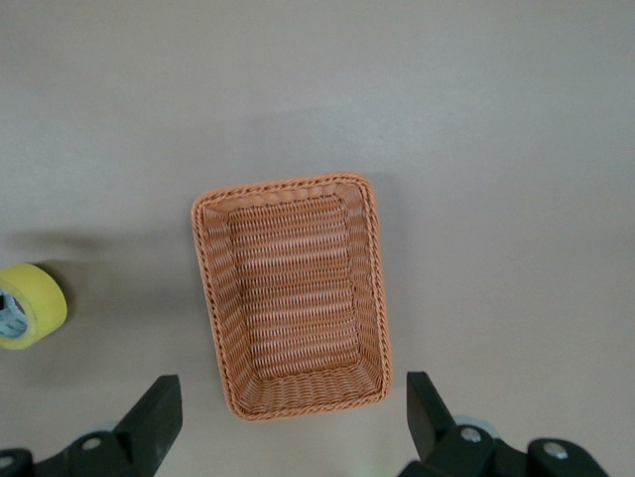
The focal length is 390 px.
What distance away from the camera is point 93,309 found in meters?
0.590

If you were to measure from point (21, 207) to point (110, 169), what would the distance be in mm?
148

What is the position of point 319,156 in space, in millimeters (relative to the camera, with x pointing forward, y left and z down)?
(553, 0, -120)

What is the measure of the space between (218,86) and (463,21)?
0.350 m

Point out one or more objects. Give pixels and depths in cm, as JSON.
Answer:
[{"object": "basket", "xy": [290, 309], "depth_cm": 59.2}, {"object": "tape", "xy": [31, 307], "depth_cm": 51.2}]

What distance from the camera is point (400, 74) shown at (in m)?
0.534

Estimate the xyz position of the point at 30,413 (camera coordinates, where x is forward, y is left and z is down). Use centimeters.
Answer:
(61.7, 47.0, 28.1)

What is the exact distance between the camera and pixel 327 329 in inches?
23.59

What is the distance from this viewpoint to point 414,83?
537mm

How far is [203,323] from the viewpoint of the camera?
1.955 feet

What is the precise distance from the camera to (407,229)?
0.575 metres

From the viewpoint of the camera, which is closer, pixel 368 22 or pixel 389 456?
pixel 368 22

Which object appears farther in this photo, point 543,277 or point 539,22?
point 543,277

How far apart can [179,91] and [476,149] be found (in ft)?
1.416

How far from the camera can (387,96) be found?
0.540 metres

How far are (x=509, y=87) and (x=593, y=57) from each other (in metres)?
0.123

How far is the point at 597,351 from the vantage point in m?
0.618

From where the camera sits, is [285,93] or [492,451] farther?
[285,93]
